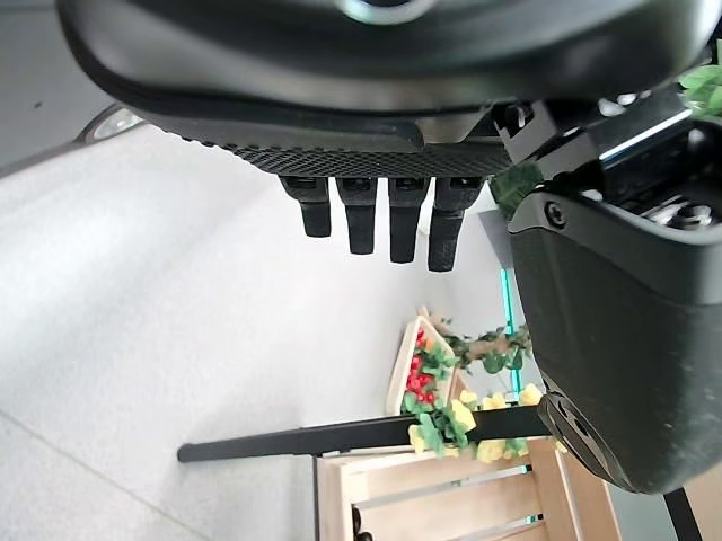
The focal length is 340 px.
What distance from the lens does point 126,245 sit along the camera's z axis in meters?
0.623

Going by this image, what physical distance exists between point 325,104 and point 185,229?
78.7 centimetres

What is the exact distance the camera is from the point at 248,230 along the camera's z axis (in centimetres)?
87.1

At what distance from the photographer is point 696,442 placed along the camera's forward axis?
0.061 meters

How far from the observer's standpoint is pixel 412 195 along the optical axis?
4.90 inches

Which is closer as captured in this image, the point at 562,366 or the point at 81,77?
the point at 562,366

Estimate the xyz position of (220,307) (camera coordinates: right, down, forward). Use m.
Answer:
(-0.338, 0.054, 0.740)

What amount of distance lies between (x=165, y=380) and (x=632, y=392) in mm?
703

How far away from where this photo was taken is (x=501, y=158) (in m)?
0.078

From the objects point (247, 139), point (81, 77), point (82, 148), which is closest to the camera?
point (247, 139)

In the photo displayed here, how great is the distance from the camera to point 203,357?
2.218 ft

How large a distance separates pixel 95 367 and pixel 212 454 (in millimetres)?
226

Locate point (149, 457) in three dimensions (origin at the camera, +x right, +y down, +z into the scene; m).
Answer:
(-0.363, 0.279, 0.549)

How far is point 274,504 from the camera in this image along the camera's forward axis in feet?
2.307

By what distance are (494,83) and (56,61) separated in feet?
1.467

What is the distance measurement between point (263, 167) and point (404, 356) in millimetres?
1259

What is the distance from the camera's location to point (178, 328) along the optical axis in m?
0.654

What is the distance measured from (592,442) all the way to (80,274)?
2.310ft

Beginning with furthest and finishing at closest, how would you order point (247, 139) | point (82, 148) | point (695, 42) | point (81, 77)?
1. point (82, 148)
2. point (81, 77)
3. point (247, 139)
4. point (695, 42)

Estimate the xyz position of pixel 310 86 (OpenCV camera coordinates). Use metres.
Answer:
(-0.010, -0.028, 0.050)

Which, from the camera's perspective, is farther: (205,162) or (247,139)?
(205,162)

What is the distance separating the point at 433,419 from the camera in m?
0.381

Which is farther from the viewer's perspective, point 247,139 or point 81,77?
point 81,77
